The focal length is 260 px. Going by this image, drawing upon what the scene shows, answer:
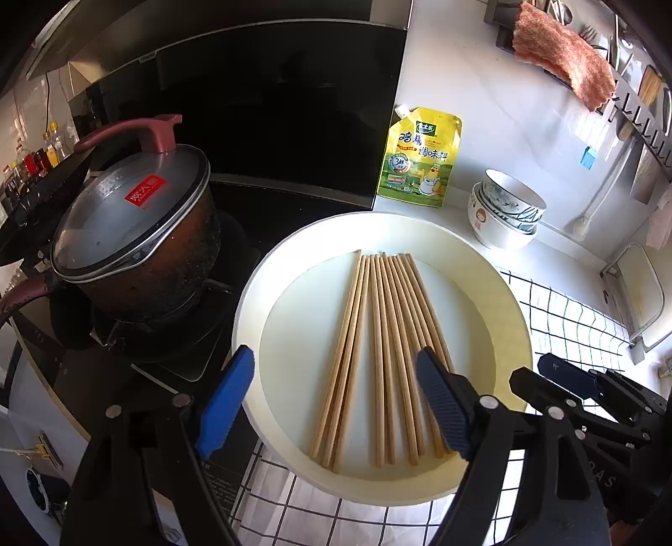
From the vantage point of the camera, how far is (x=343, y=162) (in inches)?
14.71

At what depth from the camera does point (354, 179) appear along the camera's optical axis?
1.293ft

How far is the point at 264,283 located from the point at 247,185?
28.4 centimetres

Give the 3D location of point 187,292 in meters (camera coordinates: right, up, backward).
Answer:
(-0.141, -0.010, -0.217)

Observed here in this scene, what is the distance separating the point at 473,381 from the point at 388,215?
0.693ft

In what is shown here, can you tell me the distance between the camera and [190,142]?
0.386 meters

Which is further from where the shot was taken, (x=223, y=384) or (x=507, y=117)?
(x=507, y=117)

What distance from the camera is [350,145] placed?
34.8 cm

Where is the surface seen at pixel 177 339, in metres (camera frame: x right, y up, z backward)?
(-0.163, -0.060, -0.227)

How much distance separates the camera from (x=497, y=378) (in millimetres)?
233

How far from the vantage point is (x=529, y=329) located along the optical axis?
0.694 ft

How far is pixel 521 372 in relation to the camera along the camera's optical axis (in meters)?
0.123

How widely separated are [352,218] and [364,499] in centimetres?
26.5

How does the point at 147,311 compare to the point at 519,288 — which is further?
the point at 519,288

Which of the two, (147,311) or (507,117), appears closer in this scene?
(147,311)

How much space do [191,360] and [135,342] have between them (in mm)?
70

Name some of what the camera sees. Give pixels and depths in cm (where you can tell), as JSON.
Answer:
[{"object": "utensil rack", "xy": [639, 109]}, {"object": "round cream tray", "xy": [496, 294], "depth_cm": 25.9}, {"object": "yellow seasoning pouch", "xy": [420, 158], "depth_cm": 38.7}, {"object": "lidded dark pot", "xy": [135, 235], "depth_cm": 14.1}, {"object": "pink cloth", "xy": [563, 55]}]

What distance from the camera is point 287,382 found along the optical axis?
0.224 metres
